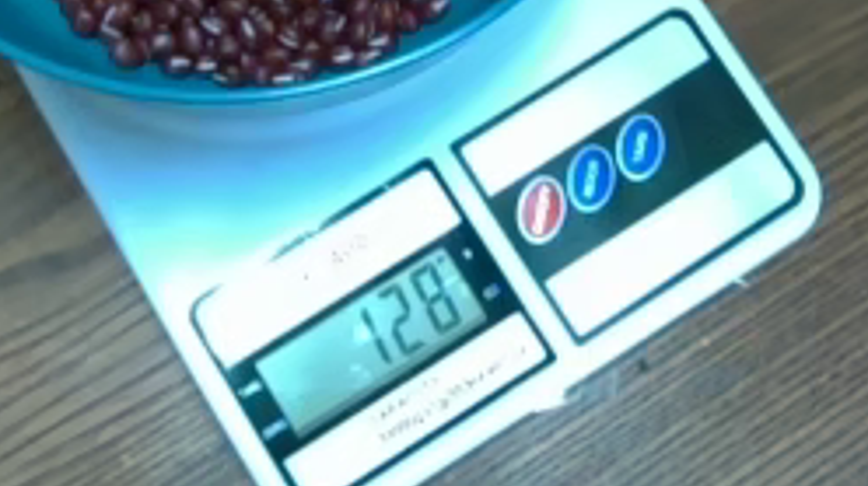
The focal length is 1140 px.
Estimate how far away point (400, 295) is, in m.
0.266
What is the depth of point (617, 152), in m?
0.273
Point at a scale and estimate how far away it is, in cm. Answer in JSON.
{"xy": [407, 246], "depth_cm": 26.8}
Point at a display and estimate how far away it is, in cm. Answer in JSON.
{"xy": [400, 323], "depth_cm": 26.5}
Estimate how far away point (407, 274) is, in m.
0.267
